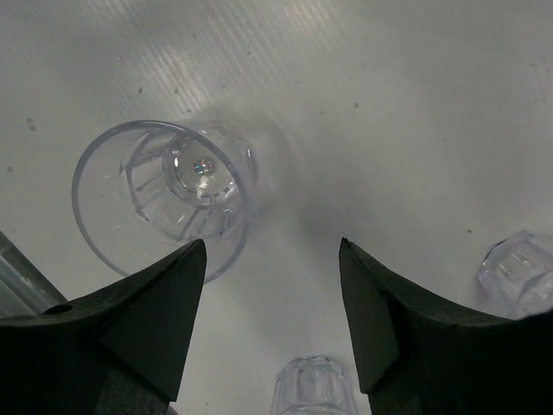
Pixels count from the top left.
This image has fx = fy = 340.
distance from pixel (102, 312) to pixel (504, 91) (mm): 248
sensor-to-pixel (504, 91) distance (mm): 214
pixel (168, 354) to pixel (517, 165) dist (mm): 245
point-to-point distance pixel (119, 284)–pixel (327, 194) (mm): 170
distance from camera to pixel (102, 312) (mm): 72
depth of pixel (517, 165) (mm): 230
